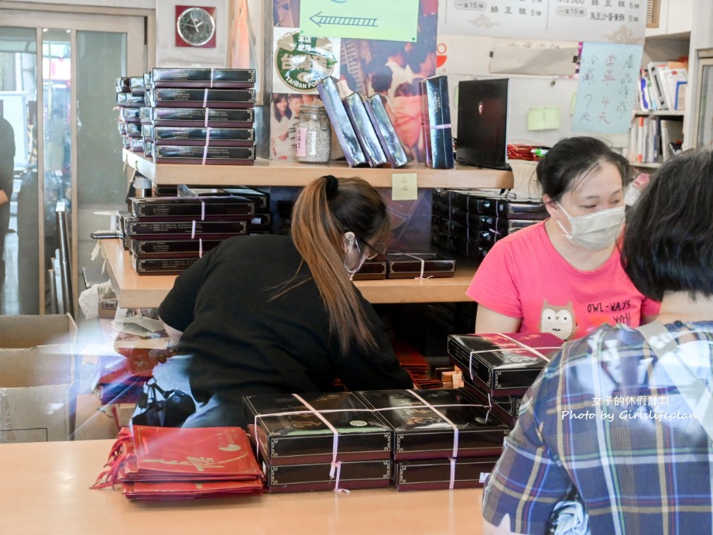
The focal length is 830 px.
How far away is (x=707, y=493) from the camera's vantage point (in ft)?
3.34

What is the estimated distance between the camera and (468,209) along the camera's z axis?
10.5 ft

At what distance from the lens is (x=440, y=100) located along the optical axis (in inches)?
113

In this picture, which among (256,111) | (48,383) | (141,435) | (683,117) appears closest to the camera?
(141,435)

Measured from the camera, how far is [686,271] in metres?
1.10

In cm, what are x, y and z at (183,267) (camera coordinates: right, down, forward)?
(-60, 0, 291)

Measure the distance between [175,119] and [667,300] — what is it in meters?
1.99

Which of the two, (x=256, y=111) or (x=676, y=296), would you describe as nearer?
(x=676, y=296)

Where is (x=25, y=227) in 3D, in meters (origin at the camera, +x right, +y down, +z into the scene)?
(-2.41, -0.29, 6.07)

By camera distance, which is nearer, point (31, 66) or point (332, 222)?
point (332, 222)

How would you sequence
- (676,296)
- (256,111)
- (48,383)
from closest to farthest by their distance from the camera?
(676,296)
(48,383)
(256,111)

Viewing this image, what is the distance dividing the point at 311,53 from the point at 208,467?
6.21 feet

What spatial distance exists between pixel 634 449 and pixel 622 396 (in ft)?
0.22

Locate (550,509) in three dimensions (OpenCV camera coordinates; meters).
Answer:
(0.26, 0.32, 1.10)

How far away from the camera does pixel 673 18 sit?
581 centimetres

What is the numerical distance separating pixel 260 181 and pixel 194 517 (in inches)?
57.3

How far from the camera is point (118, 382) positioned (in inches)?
115

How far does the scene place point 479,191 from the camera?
340cm

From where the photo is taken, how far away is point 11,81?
19.3ft

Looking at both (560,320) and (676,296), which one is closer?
(676,296)

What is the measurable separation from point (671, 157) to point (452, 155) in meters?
1.74

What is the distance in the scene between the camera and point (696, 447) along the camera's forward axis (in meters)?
1.02

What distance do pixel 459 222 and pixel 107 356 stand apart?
55.9 inches
